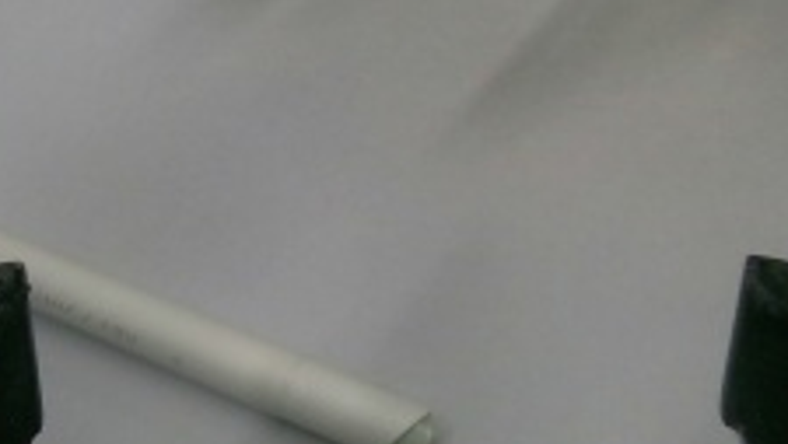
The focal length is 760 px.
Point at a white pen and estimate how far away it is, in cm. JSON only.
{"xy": [138, 330], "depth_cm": 15.4}
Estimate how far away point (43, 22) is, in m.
0.219
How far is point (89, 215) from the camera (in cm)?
18.2
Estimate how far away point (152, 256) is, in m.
0.175
